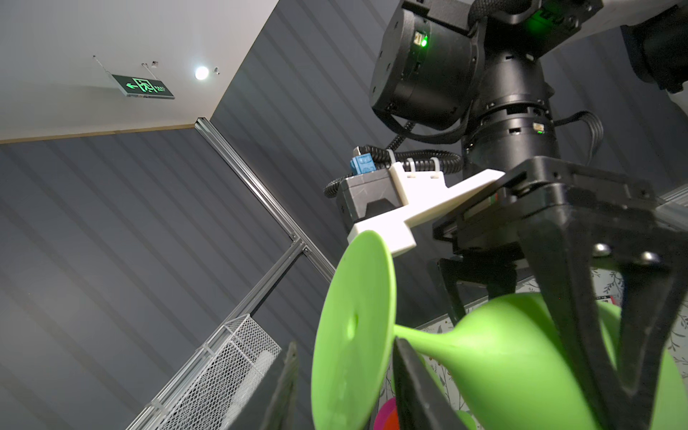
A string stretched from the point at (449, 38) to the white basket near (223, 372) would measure 49.0cm.
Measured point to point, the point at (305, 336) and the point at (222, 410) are 30.4cm apart.
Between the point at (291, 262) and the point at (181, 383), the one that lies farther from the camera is the point at (291, 262).
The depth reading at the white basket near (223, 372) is 38.6cm.
